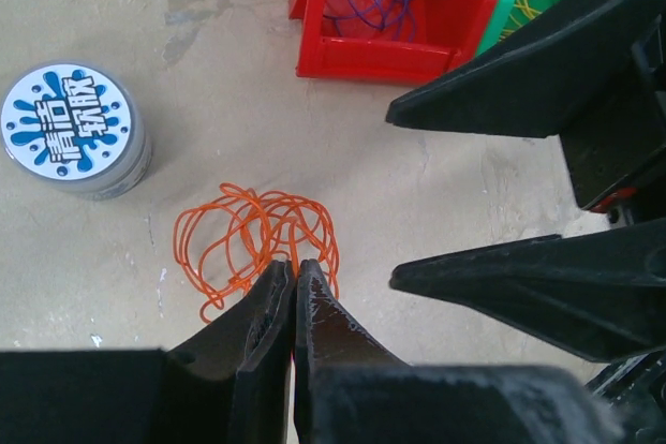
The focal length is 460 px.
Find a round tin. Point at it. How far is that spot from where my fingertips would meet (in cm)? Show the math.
Where the fingertips would meet: pixel (296, 270), depth ≈ 14.8 cm
Round tin: pixel (75, 139), depth ≈ 22.5 cm
Ahead = object depth − fingertip depth = 22.5 − 14.8 = 7.7 cm
Right of the fingertips ≈ -11.3 cm
Down from the fingertips ≈ -5.1 cm
Total distance = √(ahead² + right² + down²) = √(7.7² + (-11.3)² + (-5.1)²) = 14.6 cm
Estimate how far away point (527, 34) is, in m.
0.164
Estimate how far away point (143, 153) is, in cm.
26.3
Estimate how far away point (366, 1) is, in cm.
34.7
